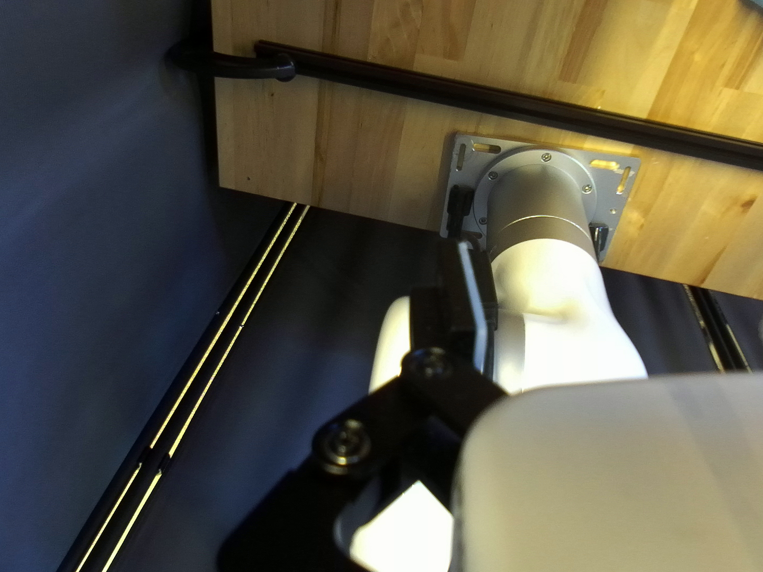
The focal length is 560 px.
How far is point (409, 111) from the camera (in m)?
0.563
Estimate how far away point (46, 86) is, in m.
0.383
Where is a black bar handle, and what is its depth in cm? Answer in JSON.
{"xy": [194, 58], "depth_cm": 52.6}
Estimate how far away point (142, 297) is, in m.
0.576
